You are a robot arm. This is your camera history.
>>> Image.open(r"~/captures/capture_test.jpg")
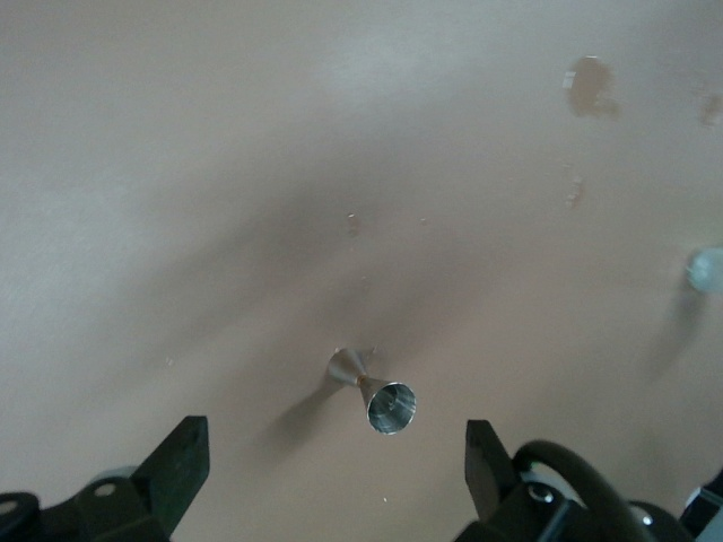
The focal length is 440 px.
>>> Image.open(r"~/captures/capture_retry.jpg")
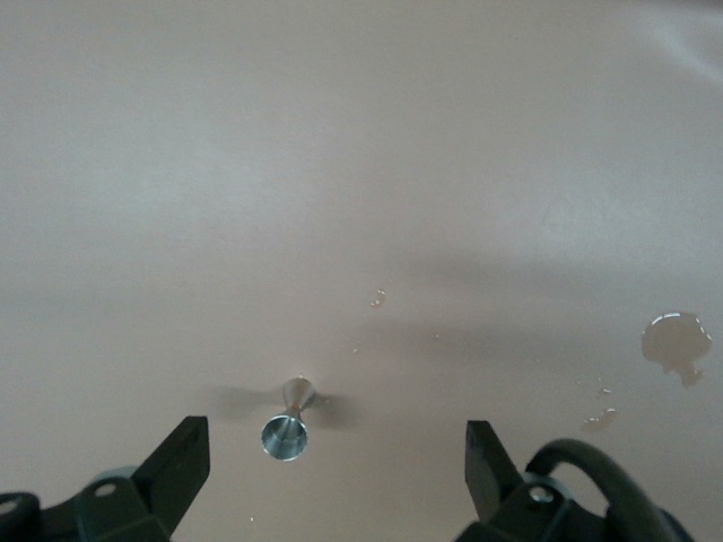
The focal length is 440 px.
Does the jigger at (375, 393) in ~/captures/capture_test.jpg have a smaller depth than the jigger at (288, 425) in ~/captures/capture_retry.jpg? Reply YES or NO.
YES

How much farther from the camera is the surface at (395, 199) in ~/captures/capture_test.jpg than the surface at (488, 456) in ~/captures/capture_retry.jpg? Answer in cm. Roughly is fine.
36 cm

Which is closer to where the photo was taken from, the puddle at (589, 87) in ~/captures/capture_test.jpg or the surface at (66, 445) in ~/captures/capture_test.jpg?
the surface at (66, 445) in ~/captures/capture_test.jpg

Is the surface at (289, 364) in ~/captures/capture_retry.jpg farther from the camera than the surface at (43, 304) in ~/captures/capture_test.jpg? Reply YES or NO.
YES

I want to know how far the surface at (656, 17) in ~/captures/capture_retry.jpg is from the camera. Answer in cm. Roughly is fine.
51 cm

